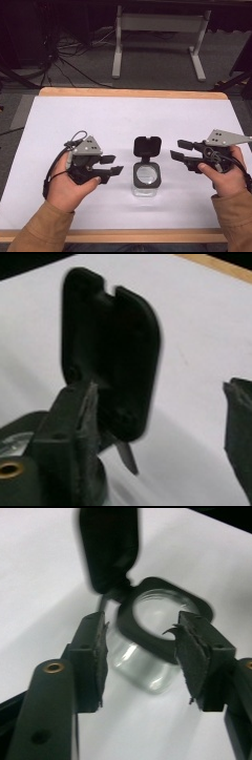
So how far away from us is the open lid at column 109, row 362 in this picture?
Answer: About 0.165 m
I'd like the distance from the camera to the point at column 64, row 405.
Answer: About 0.086 m
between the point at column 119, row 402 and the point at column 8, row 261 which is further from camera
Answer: The point at column 8, row 261
